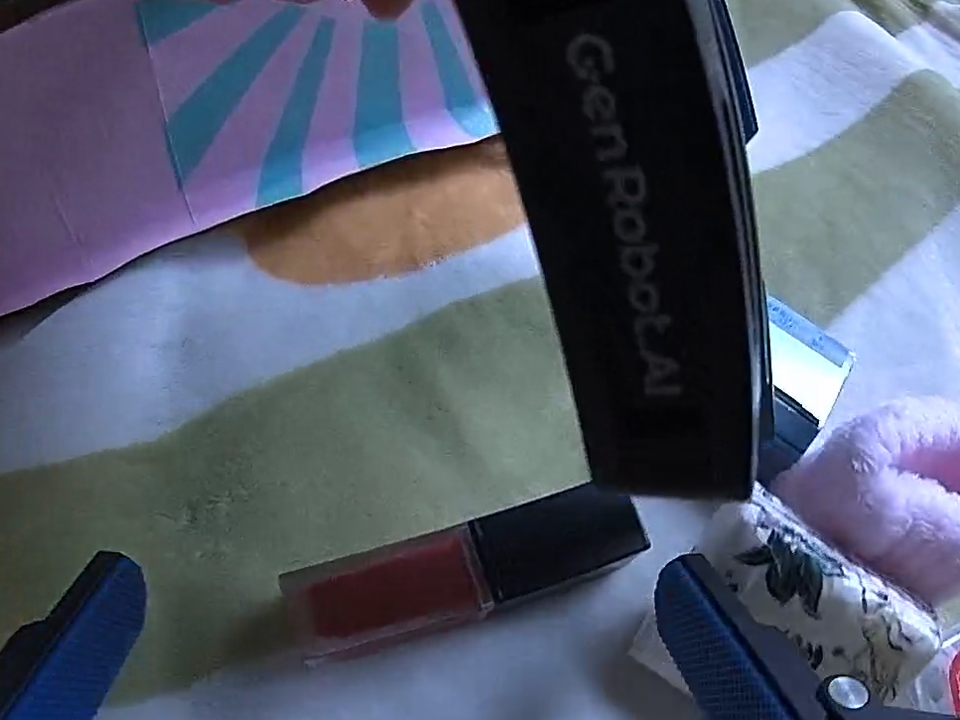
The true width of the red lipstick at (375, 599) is 2.1 cm.
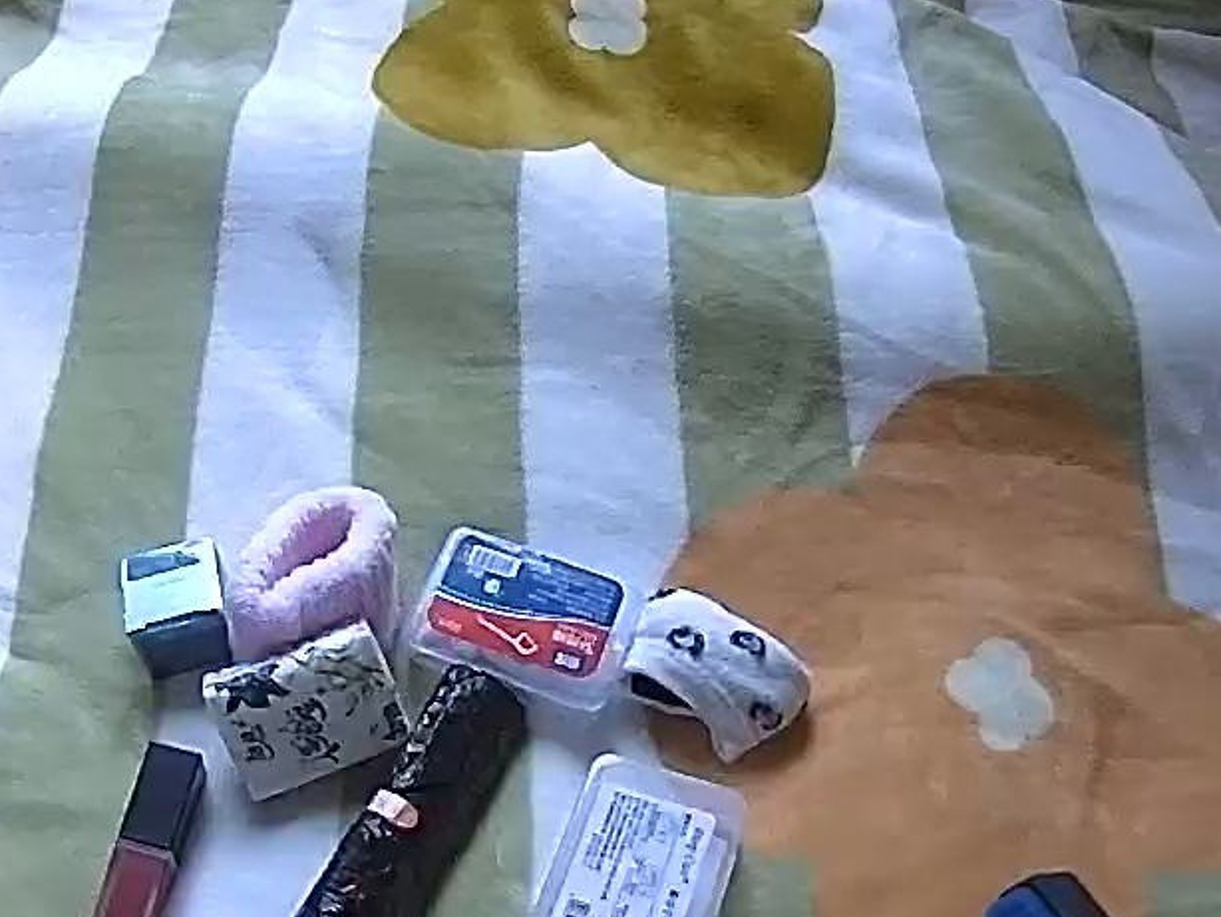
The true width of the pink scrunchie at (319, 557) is 6.2 cm.
